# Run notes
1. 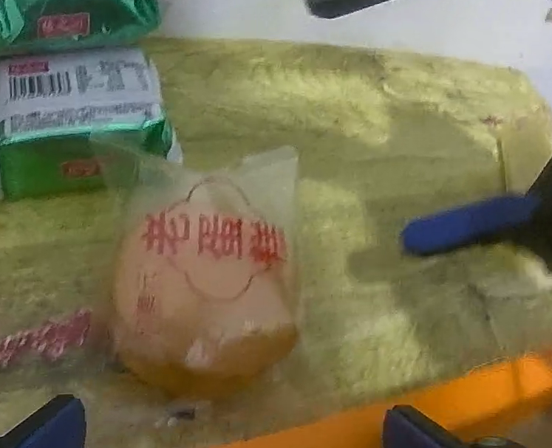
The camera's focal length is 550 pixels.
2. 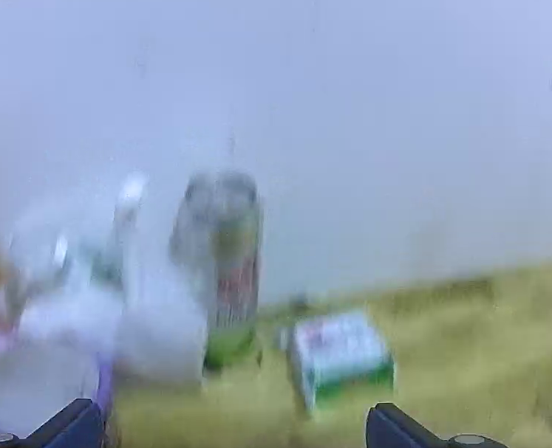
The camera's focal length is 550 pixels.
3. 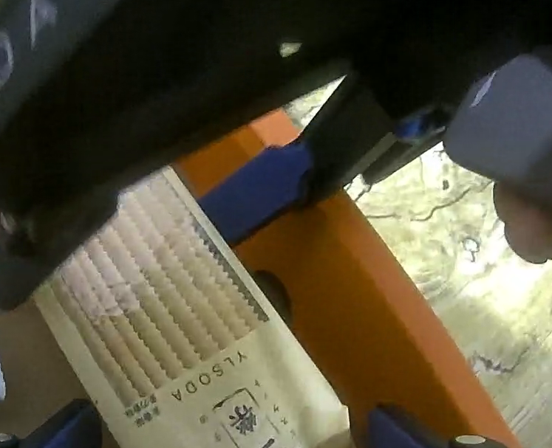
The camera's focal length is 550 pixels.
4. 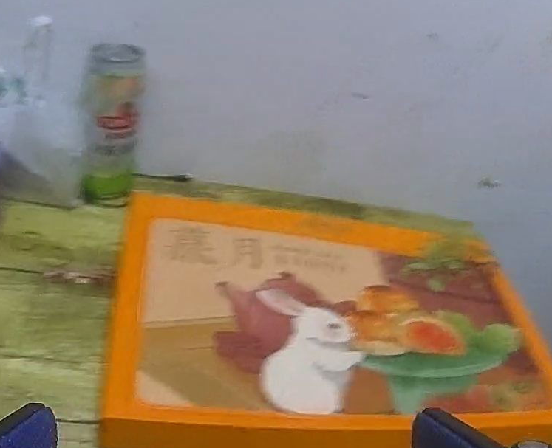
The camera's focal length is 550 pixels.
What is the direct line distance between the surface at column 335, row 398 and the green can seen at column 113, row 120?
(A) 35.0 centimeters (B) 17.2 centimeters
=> (A)
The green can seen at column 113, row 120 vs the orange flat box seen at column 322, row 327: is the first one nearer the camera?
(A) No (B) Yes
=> (A)
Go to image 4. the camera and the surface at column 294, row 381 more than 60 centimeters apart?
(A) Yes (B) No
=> (B)
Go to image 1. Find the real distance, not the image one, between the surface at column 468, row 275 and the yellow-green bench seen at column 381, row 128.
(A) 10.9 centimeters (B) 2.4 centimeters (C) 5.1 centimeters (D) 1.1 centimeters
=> (A)
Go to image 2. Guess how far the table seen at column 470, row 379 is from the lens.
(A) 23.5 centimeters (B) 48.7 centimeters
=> (B)
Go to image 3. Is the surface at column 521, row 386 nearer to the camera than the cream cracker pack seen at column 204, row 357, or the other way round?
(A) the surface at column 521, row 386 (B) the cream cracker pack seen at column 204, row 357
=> (B)
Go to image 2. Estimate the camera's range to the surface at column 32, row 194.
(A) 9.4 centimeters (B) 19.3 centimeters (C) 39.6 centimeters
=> (C)
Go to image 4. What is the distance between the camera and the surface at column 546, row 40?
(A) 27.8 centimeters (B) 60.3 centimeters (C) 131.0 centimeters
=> (B)
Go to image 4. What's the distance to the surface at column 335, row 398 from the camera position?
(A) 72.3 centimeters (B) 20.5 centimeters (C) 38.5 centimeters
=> (C)
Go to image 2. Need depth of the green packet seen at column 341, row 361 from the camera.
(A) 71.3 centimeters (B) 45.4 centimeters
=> (B)
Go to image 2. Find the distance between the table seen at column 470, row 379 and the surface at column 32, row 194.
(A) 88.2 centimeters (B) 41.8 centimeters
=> (B)
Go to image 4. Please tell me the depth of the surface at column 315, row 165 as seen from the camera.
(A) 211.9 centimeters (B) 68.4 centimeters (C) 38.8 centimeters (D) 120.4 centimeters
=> (B)
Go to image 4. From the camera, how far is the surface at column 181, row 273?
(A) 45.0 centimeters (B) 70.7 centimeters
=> (A)
